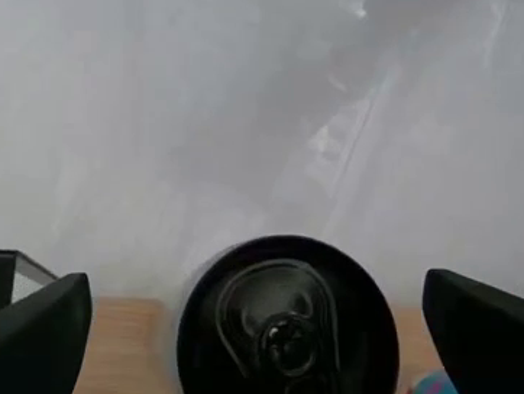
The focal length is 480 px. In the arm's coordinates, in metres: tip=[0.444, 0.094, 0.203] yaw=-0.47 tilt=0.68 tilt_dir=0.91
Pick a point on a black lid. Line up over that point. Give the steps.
Black lid: at (285, 351)
Where the gripper would land: (245, 307)
Gap right in the picture: about 0.010 m
Gap up in the picture: about -0.011 m
Picture right, in the arm's axes = (cos(yaw), sin(yaw)) = (cos(-0.47), sin(-0.47)) = (0.892, -0.453)
Picture up, in the arm's axes = (-sin(yaw), cos(yaw)) = (0.453, 0.892)
Move = gap right * picture right + gap up * picture up = 0.010 * (0.892, -0.453) + (-0.011) * (0.453, 0.892) = (0.004, -0.014) m
Target = tip + move = (0.444, 0.094) + (0.004, -0.014) = (0.448, 0.080) m
Distance to move = sqrt(0.004^2 + (-0.014)^2) = 0.015 m
Lined up to begin with (within 0.02 m)? 0.015 < 0.02, so yes
